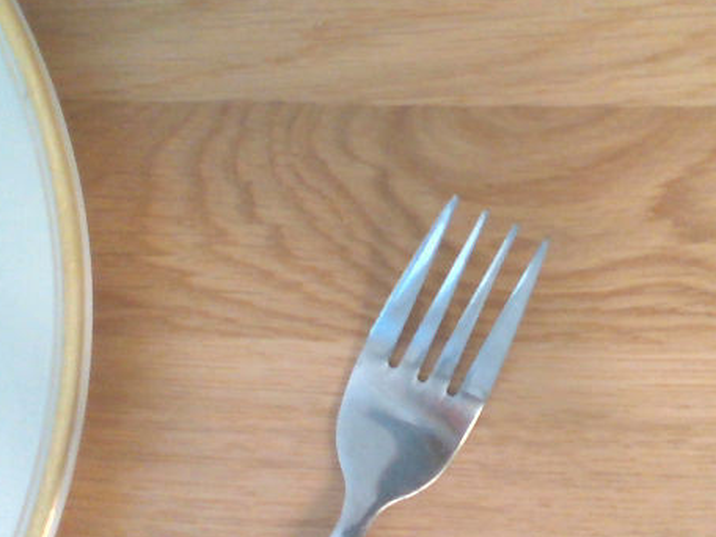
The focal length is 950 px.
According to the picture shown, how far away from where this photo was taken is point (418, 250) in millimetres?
197

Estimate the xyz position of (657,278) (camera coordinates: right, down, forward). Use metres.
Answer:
(0.062, 0.002, 0.194)

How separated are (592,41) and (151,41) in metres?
0.093

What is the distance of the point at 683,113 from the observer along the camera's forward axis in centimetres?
19.6

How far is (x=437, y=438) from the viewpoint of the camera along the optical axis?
0.633ft

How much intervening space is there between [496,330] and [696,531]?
0.186ft

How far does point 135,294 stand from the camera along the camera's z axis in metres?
0.200

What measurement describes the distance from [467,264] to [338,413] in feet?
0.133

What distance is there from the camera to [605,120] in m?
0.197

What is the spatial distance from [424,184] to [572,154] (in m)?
0.031

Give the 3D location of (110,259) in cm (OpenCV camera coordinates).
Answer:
(-5.1, -0.2, 20.0)

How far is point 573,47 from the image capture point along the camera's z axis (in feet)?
0.650

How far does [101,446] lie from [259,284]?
0.151 ft

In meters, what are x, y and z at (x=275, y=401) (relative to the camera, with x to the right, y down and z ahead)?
(-0.017, 0.027, 0.198)

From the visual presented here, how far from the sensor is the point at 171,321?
7.84 inches

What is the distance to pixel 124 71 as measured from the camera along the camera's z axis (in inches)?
8.02

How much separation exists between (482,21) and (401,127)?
0.028 m

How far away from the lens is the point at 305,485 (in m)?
0.196
